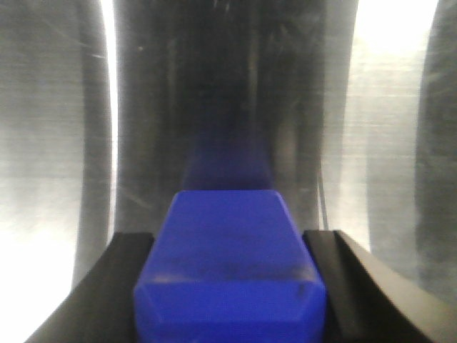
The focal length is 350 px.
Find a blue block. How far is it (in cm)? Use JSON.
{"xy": [229, 275], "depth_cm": 7.2}
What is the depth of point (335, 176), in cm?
16.3
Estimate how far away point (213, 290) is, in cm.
6.9
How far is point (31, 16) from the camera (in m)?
0.15
